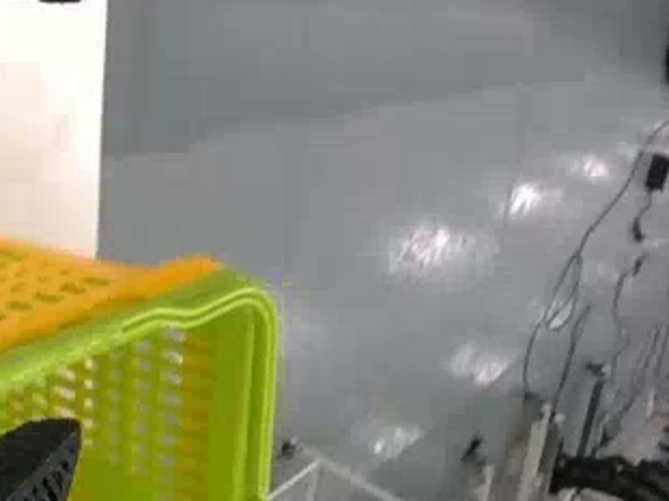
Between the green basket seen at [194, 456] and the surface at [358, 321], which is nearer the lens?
The green basket seen at [194, 456]
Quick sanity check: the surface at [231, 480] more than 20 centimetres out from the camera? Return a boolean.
True
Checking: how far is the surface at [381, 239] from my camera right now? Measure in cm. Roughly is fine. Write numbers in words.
Two hundred thirty-two centimetres
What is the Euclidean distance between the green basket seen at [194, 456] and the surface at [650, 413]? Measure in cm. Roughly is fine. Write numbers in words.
Six hundred sixty-eight centimetres
